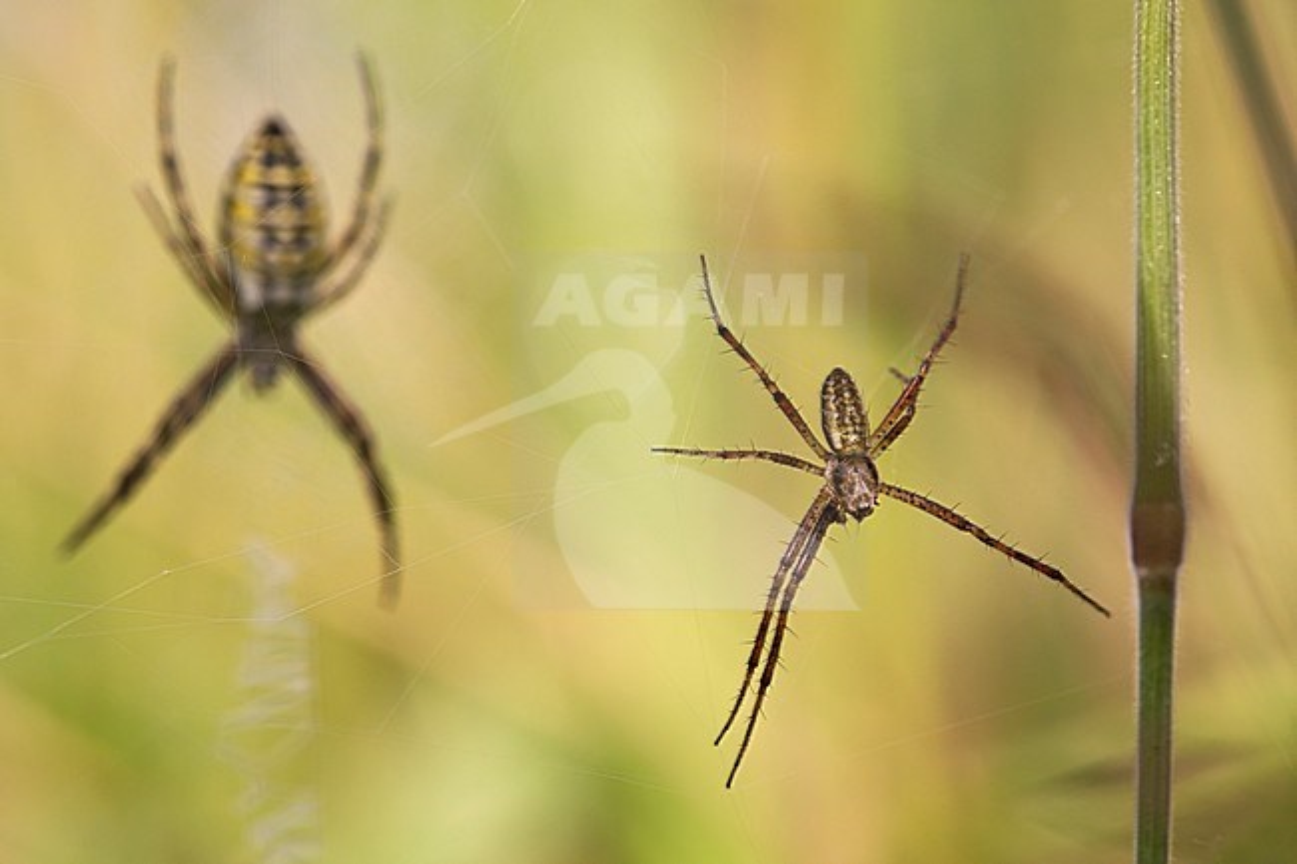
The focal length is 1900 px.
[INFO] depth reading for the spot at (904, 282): 4.2 inches
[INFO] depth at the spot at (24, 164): 4.2 inches
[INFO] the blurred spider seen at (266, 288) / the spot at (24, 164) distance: 0.6 inches
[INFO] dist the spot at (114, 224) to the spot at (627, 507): 1.3 inches
